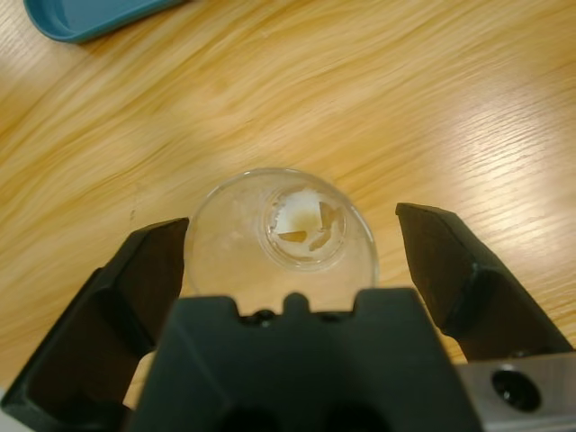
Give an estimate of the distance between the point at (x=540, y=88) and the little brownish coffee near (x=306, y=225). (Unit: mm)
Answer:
146 millimetres
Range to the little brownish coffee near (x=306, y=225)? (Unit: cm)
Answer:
17.7 centimetres
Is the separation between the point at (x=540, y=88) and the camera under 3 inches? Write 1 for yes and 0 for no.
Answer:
0
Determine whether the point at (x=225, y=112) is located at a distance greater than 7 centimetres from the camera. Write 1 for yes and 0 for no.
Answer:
1
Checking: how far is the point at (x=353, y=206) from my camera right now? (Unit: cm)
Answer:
17.0 centimetres
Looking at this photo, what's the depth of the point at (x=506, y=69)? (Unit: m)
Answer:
0.136 metres
